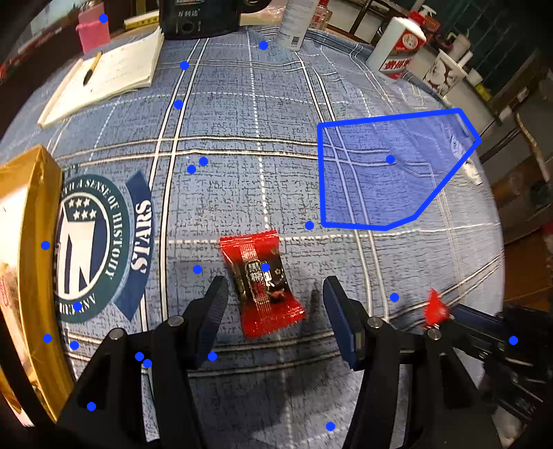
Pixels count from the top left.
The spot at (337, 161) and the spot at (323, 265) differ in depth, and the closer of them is the spot at (323, 265).
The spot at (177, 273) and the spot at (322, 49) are 16in apart.
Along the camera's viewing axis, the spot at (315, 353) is 5in out.
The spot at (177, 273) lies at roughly 5in from the camera.
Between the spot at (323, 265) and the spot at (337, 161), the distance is 4in.
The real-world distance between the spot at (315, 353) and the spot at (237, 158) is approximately 6in.
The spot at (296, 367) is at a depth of 5in.
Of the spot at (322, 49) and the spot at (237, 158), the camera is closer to the spot at (237, 158).
